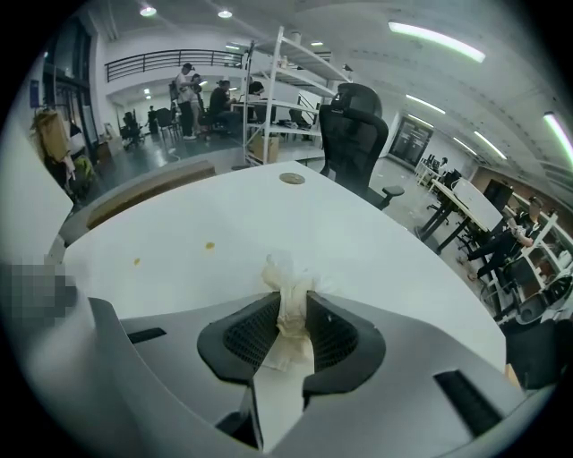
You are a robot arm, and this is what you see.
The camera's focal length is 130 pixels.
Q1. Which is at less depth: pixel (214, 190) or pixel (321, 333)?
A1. pixel (321, 333)

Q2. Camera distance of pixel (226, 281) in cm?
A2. 12.1

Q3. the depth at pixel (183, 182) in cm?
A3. 136.8

